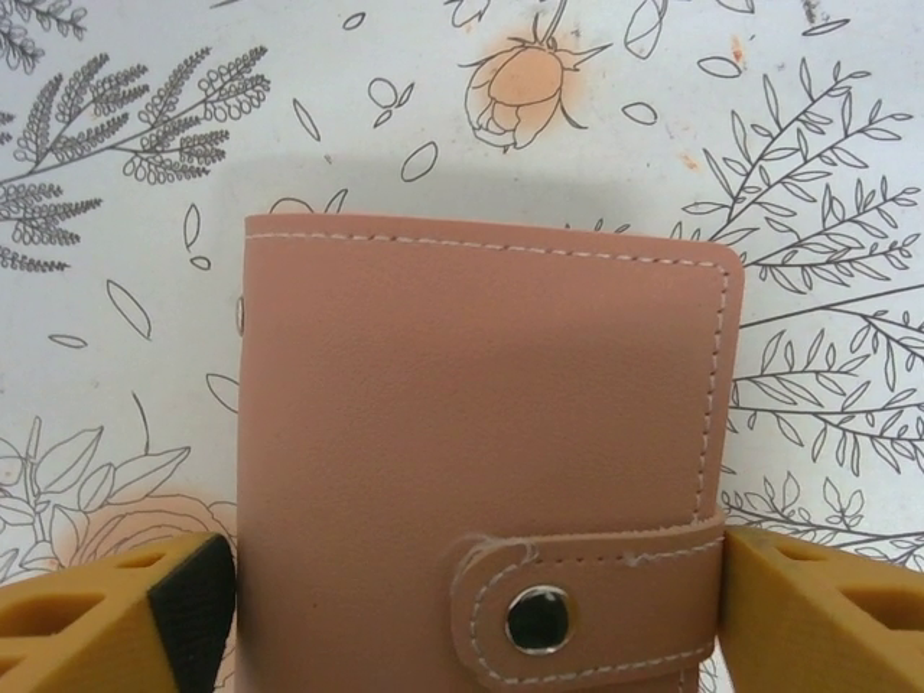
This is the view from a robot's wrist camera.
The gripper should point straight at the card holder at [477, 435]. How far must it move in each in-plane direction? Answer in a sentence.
The offset is 0.1 cm right and 3.2 cm up.
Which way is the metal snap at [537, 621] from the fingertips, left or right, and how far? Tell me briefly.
For the metal snap at [537, 621]: 0.8 cm right.
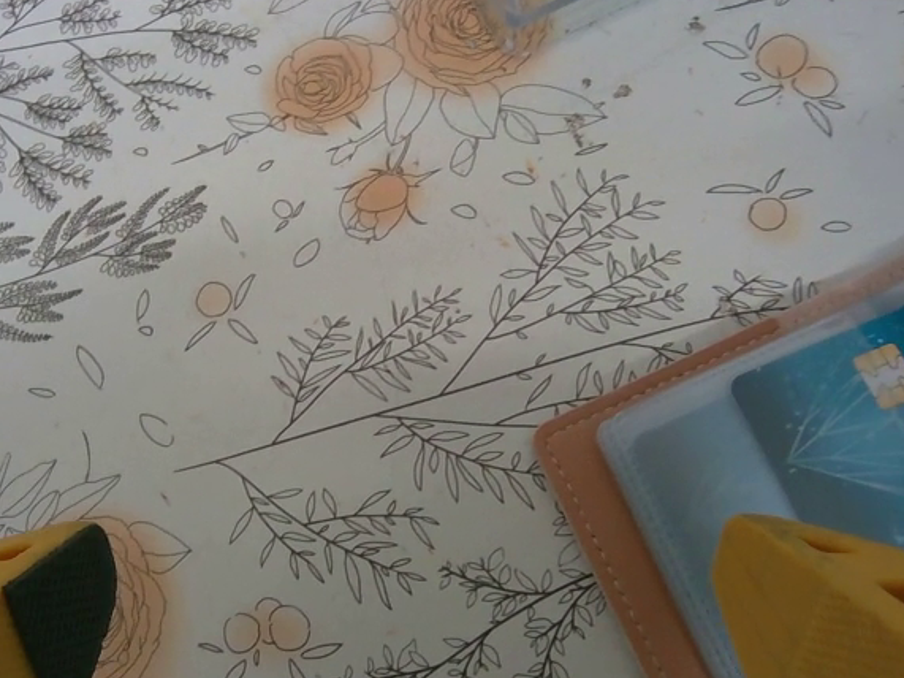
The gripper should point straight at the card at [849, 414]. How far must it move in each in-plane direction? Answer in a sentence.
The offset is 8.6 cm right and 0.3 cm up.
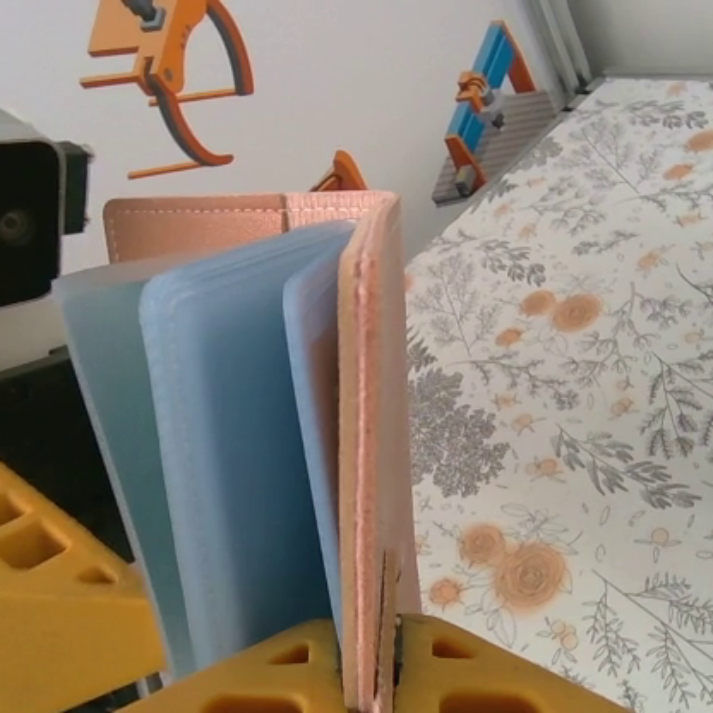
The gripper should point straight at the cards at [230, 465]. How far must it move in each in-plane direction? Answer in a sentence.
The offset is 1.7 cm left and 3.0 cm up.
